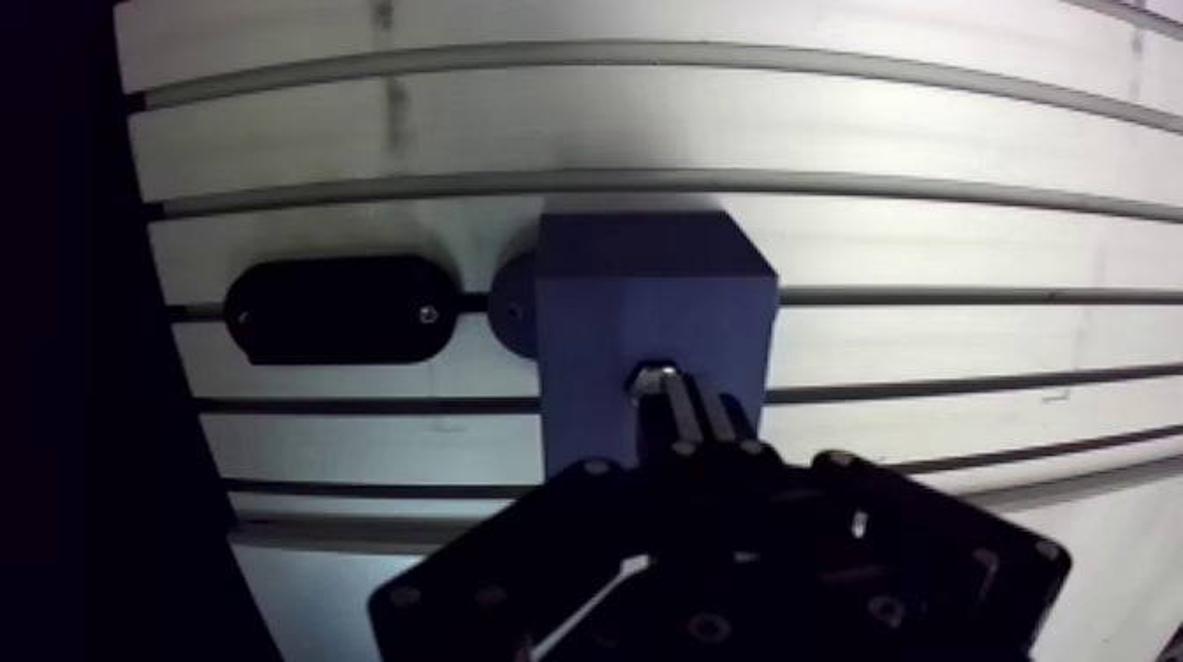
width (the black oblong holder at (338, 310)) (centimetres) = 4.3
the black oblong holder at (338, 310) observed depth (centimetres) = 26.6
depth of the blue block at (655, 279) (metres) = 0.200
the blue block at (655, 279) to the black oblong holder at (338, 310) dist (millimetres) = 137
